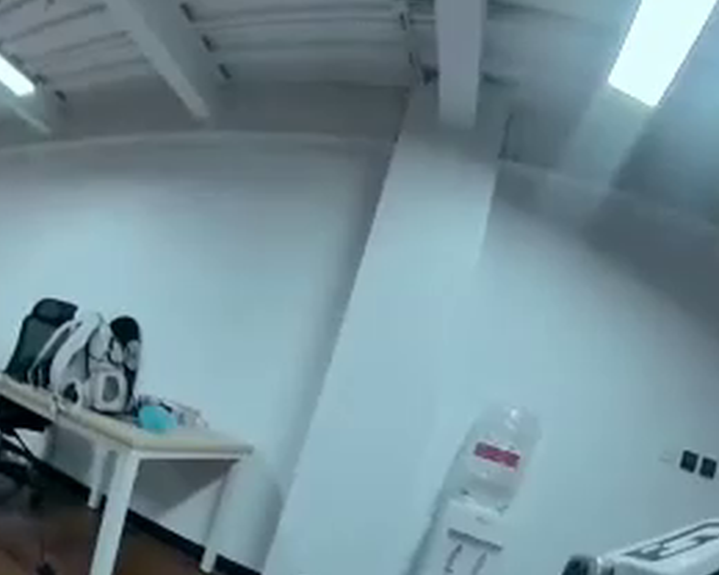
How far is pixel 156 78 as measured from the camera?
2.916 meters

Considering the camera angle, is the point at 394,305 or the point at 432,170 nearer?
the point at 394,305

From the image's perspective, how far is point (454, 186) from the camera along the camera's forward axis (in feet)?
7.222

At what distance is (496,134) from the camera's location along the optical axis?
2291 mm

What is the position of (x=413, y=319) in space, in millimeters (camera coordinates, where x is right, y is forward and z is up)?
(250, 1973, -141)

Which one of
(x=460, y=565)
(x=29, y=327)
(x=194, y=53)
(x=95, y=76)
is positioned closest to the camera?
(x=460, y=565)

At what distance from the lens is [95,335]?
4.764 feet

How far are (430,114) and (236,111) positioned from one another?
1.279m

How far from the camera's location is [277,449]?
203.6 centimetres

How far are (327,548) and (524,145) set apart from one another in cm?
239.6

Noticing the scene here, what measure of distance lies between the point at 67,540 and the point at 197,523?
73.3 centimetres

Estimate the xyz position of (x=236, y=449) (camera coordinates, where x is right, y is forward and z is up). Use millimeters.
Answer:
(-594, 1872, -780)

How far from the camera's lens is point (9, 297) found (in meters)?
2.759

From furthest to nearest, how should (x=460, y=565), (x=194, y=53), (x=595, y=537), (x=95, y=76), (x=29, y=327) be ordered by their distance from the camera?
(x=95, y=76)
(x=194, y=53)
(x=29, y=327)
(x=595, y=537)
(x=460, y=565)

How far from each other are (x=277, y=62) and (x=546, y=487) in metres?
2.856

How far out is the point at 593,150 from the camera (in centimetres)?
240.3

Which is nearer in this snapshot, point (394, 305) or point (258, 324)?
point (394, 305)

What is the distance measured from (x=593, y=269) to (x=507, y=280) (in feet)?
1.510

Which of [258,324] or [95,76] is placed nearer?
[258,324]

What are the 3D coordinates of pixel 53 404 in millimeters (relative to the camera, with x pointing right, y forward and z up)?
(-1115, 1229, -378)

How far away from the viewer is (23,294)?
8.955 feet

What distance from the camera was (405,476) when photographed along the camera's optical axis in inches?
67.25

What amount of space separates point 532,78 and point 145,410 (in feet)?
8.299
